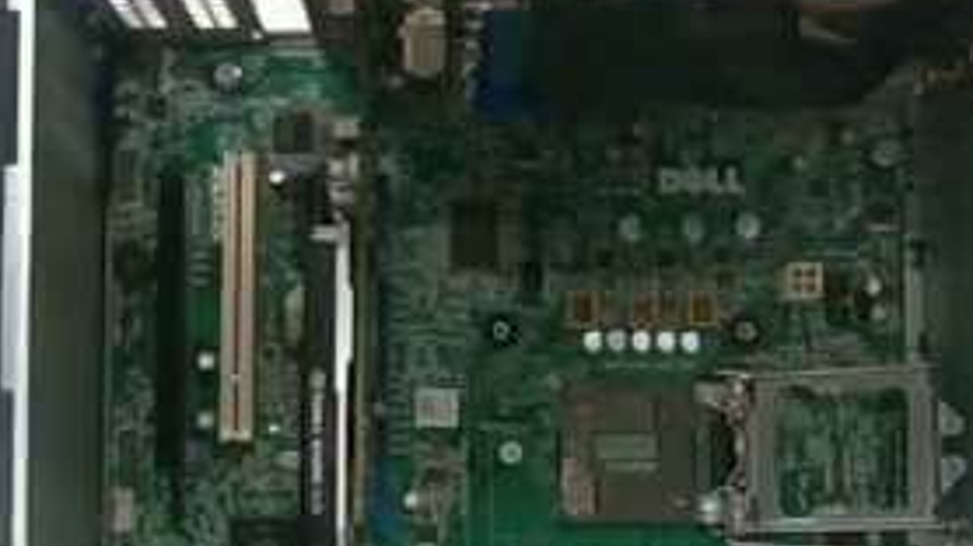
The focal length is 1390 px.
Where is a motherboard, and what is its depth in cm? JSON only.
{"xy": [439, 341], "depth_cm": 42.5}
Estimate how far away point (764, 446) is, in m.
0.42
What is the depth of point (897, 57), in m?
0.34
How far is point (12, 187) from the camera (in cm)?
27.3
